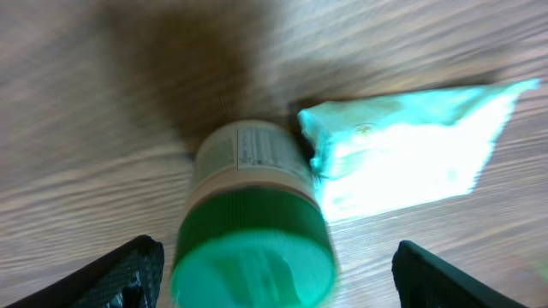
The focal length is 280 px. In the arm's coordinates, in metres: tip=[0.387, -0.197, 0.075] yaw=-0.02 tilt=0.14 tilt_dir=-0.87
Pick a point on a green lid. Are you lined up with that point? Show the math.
Green lid: pixel (255, 259)
Spot straight below the gripper: (272, 253)
Offset right in the picture ≈ -0.005 m
Offset up in the picture ≈ -0.002 m
Picture right, in the arm's axes = (cos(yaw), sin(yaw)) = (cos(-0.02), sin(-0.02)) = (1.000, -0.020)
Picture up, in the arm's axes = (-sin(yaw), cos(yaw)) = (0.020, 1.000)
Move = offset right * picture right + offset up * picture up = -0.005 * (1.000, -0.020) + (-0.002) * (0.020, 1.000) = (-0.005, -0.002) m
Target = tip + move = (0.387, -0.197) + (-0.005, -0.002) = (0.382, -0.199) m
Distance to move = sqrt((-0.005)^2 + (-0.002)^2) = 0.005 m
Lined up (within 0.02 m)? 0.005 < 0.02, so yes
